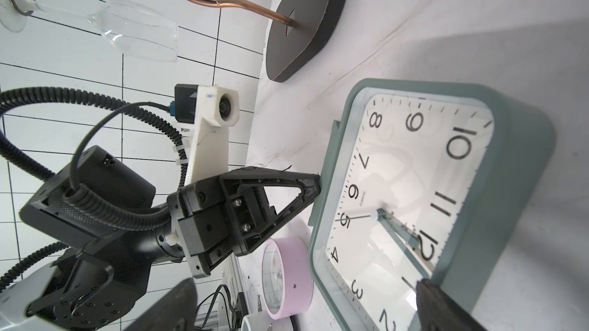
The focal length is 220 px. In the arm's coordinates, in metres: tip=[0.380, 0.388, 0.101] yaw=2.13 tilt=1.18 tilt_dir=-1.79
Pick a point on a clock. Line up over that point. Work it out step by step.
Clock: at (440, 152)
Spot straight below the gripper: (395, 276)
Gap right in the image ≈ 0.033 m
Gap up in the image ≈ 0.057 m
Image right, in the arm's axes = (cos(yaw), sin(yaw)) = (cos(2.13), sin(2.13)) = (-0.531, 0.848)
Image up, in the arm's axes = (-sin(yaw), cos(yaw)) = (-0.848, -0.531)
Move = gap right × image right + gap up × image up = 0.033 × (-0.531, 0.848) + 0.057 × (-0.848, -0.531) = (-0.066, -0.002) m
New position = tip + move = (0.380, 0.388) + (-0.066, -0.002) = (0.314, 0.386) m
Length of the move = √((-0.066)² + (-0.002)²) = 0.066 m
Lined up before moving (within 0.02 m)? 0.066 ≥ 0.02, so no
